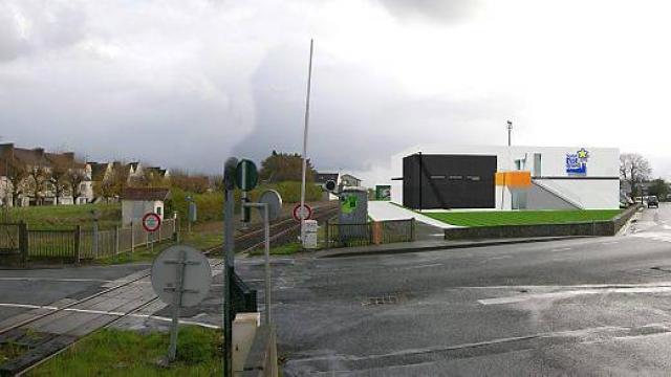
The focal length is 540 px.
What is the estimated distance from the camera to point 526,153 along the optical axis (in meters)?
52.6

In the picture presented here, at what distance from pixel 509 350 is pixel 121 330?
5.82 m

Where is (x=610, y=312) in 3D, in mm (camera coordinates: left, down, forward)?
(-4745, 2142, 9250)

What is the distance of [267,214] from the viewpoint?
7586 mm

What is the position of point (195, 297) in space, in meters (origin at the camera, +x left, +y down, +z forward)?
(1.58, 1.23, 6.05)

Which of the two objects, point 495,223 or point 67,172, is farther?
point 67,172

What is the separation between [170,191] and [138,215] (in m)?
5.04

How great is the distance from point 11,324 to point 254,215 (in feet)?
112

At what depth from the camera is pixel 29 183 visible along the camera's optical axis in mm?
54188

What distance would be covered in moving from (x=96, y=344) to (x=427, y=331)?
477 cm

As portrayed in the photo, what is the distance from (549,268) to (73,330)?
11546mm

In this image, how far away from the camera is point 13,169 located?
50312 millimetres

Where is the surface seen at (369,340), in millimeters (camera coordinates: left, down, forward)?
(-488, 2183, 7676)

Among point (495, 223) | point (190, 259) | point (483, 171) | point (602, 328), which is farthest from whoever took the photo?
point (483, 171)

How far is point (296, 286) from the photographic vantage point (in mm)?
12414

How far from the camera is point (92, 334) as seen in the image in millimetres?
8031

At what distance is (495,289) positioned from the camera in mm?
11500

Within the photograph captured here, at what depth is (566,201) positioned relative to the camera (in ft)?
171

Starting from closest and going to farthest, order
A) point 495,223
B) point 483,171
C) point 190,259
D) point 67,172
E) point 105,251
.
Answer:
point 190,259 < point 105,251 < point 495,223 < point 483,171 < point 67,172

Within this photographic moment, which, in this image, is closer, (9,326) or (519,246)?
(9,326)

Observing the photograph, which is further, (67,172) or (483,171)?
(67,172)

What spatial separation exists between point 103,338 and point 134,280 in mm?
6713

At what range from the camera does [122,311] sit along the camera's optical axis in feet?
33.1
